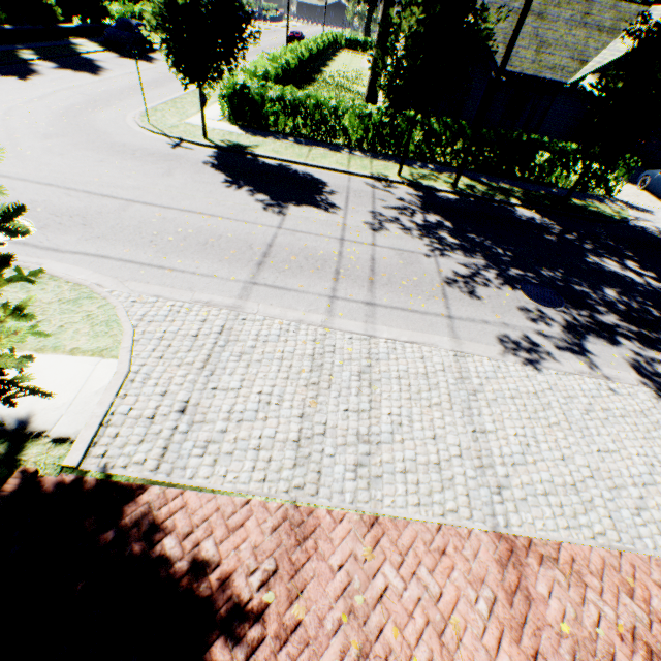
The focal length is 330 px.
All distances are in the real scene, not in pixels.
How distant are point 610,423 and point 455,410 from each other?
2.94 m

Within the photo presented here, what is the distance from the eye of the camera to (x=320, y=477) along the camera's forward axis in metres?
4.54

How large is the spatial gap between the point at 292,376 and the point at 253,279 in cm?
286

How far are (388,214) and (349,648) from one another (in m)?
10.6

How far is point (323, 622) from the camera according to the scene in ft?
11.0

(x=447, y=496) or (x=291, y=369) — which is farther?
(x=291, y=369)

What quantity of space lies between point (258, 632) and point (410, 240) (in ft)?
30.7

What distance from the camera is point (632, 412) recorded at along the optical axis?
6.25 m

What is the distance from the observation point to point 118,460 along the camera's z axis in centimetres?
432

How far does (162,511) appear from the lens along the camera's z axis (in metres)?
3.95

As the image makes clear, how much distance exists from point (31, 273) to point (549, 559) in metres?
6.60

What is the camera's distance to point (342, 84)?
2833 centimetres

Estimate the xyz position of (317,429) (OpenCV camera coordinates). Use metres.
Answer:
(-0.20, 1.50, 5.02)

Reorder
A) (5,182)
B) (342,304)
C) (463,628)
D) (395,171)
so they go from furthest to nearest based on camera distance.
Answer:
(395,171)
(5,182)
(342,304)
(463,628)

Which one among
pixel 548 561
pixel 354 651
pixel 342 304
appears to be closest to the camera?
pixel 354 651

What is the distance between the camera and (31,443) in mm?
4227

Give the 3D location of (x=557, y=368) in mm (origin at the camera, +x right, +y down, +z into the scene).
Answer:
(4692, 780, 6840)

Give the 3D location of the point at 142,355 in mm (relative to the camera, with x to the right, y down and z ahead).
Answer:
(-3121, 419, 5473)

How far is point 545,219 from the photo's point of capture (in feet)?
42.6

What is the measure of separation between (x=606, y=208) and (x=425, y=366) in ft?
49.1

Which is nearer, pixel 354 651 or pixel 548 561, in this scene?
pixel 354 651

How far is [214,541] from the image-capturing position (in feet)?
12.4

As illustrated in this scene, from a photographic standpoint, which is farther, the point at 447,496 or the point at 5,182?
the point at 5,182
